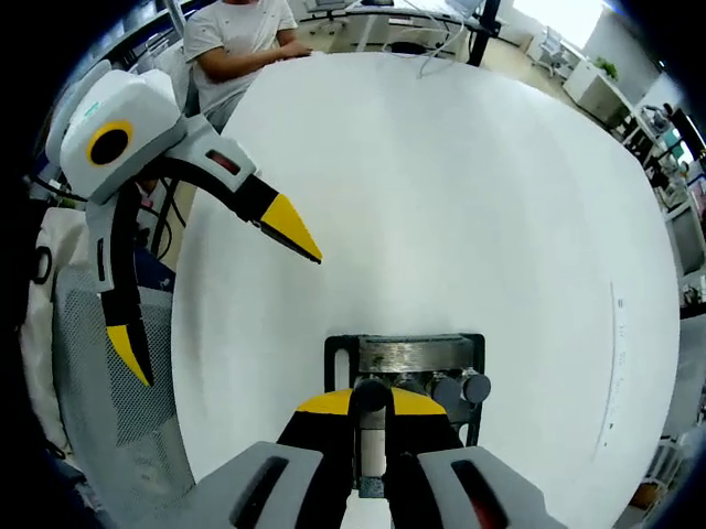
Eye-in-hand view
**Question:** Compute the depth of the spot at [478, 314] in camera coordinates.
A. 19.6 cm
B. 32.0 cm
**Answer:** A

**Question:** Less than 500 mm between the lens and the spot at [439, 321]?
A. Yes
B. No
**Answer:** A

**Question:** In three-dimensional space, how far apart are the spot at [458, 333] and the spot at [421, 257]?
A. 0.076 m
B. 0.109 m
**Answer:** A

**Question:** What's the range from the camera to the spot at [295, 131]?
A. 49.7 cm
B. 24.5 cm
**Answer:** B

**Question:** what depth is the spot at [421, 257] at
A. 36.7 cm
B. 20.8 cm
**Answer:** B

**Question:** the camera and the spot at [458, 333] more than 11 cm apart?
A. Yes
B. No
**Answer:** A

